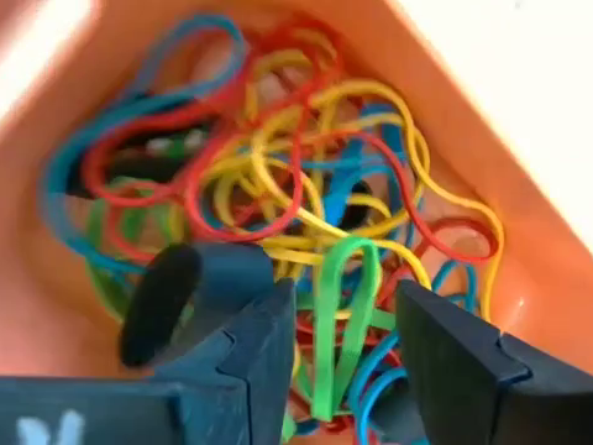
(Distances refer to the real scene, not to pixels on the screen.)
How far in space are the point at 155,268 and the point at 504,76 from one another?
14.4 cm

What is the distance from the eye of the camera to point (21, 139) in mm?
97

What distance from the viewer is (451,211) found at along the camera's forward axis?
0.503 feet

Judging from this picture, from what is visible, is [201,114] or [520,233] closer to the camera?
[201,114]

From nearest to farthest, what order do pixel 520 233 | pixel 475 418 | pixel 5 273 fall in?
pixel 475 418 < pixel 5 273 < pixel 520 233

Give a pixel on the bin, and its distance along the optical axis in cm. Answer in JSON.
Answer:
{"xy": [9, 247], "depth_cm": 11.2}

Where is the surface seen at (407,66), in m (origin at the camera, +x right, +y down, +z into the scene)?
(0.029, -0.041, 0.106)

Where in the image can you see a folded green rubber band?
[345,267]

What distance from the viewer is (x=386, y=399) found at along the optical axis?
0.451ft

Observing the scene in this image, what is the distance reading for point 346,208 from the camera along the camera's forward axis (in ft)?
0.416

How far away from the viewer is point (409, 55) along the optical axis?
0.332 feet

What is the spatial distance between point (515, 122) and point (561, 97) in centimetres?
2.1

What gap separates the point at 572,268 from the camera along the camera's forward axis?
13.4 centimetres

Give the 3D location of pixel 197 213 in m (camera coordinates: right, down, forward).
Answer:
(-0.028, -0.003, 0.114)

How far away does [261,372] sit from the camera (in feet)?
0.212

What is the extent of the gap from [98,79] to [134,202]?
3.4 centimetres

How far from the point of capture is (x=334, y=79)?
11.9cm

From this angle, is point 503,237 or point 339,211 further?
point 503,237

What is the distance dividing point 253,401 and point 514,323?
153mm
